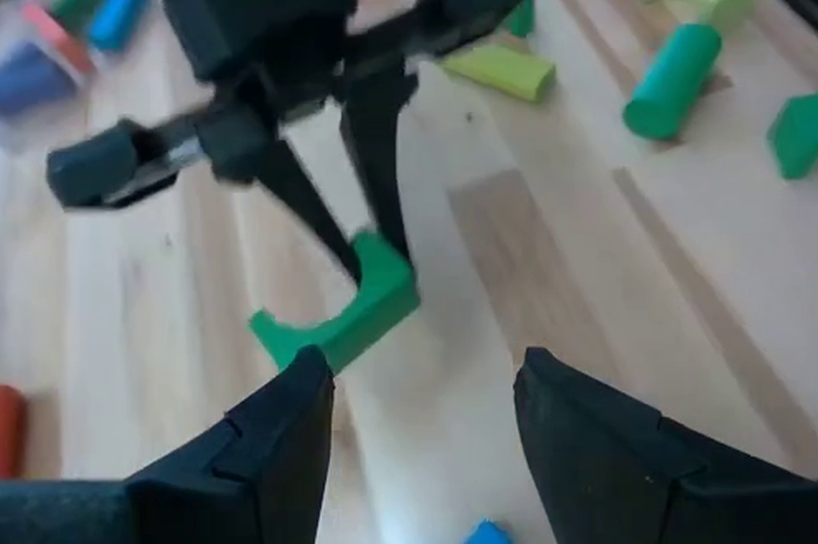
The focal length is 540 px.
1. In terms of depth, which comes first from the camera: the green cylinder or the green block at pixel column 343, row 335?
the green block
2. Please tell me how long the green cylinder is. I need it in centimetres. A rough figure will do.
around 7 centimeters
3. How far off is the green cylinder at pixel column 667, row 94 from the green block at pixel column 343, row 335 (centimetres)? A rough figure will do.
around 22 centimeters
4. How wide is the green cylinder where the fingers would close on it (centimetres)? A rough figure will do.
around 3 centimeters
